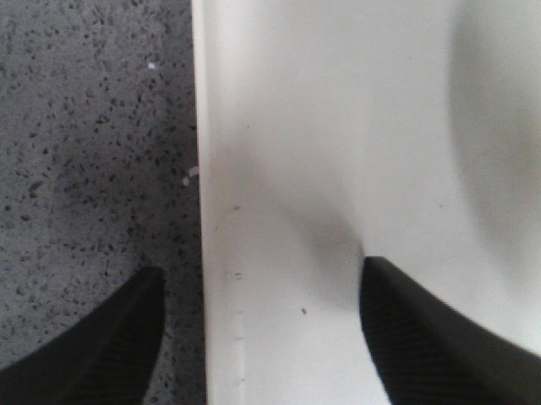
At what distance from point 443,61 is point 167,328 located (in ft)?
0.405

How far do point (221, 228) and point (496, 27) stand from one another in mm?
106

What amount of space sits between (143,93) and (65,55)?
0.032m

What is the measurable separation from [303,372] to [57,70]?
132mm

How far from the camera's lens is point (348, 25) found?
13.4 centimetres

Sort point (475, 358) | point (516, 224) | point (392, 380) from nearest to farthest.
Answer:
point (475, 358) < point (392, 380) < point (516, 224)

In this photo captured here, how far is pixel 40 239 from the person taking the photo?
148 millimetres

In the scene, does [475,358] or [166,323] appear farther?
[166,323]

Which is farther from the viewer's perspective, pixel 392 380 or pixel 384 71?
pixel 384 71

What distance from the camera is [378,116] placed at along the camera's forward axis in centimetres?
13.2

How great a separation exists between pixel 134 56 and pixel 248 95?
42 millimetres

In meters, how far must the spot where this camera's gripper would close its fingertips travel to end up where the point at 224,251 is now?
0.023

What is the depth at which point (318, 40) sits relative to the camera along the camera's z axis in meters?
0.135

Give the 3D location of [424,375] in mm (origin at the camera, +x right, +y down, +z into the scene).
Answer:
(34, 39, 87)

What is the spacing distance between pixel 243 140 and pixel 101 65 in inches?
2.24

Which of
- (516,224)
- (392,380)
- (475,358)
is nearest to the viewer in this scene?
(475,358)

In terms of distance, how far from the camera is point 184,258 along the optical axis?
0.140 meters

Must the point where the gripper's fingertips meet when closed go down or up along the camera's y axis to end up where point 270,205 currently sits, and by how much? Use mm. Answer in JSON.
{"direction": "up", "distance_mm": 23}

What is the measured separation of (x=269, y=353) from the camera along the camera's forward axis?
136 millimetres

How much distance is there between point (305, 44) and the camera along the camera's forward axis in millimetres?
136

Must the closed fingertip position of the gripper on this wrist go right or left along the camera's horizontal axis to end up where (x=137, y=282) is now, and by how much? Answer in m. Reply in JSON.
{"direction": "left", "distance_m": 0.030}

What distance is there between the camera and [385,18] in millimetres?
132

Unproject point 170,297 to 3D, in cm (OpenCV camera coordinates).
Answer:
(-3.0, 3.8, 14.1)

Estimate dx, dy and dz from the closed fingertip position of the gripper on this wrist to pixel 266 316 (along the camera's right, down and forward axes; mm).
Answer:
(2, 13, 16)

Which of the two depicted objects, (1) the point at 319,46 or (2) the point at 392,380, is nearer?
(2) the point at 392,380

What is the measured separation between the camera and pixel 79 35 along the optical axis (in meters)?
0.147

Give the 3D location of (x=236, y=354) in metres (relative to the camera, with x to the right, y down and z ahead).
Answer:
(-0.008, 0.056, 0.137)
